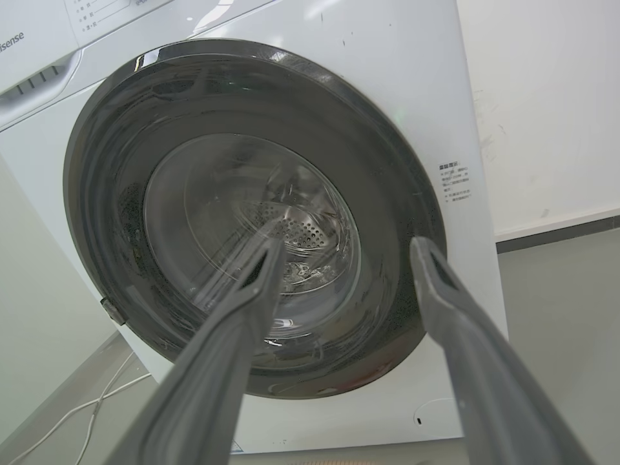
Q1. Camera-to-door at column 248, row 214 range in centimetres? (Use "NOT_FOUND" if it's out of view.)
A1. 47.9 centimeters

